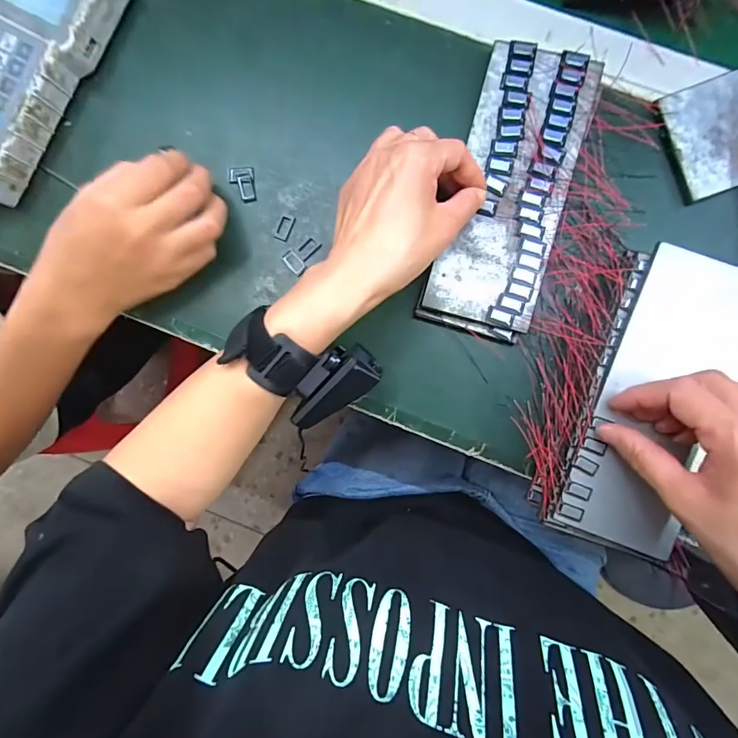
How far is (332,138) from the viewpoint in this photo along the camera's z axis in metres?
0.344

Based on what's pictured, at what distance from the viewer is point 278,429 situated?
1.052 meters

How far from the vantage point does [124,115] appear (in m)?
0.350

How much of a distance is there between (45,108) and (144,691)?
0.405 m

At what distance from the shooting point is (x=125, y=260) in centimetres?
29.0

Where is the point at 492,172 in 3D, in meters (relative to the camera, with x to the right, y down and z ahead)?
(0.092, -0.145, 0.312)

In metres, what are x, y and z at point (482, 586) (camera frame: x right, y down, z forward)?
(0.073, 0.139, 0.269)

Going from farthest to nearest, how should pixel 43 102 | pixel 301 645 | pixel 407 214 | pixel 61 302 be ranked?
pixel 43 102, pixel 61 302, pixel 407 214, pixel 301 645

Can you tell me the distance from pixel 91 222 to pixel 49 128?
0.134 meters

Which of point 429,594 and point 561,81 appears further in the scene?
point 561,81

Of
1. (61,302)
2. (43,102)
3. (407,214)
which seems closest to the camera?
(407,214)

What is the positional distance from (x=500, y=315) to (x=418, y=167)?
0.124m

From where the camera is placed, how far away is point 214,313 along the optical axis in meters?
0.348

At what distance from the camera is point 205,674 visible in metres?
0.208

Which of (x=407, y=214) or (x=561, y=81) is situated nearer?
(x=407, y=214)

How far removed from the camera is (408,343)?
0.337 meters

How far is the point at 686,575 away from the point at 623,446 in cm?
9.8

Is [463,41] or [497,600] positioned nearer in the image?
[497,600]

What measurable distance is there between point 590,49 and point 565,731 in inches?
17.12

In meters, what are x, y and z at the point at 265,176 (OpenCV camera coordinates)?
(-0.084, -0.155, 0.340)

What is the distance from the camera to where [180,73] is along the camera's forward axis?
349 millimetres

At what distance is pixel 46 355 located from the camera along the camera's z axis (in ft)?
1.066

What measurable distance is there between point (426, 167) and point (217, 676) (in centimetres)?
29.5
